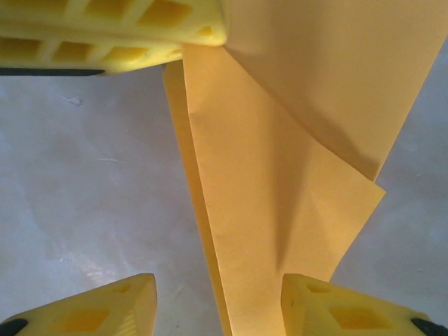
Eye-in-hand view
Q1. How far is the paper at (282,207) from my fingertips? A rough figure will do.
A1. About 4 centimetres

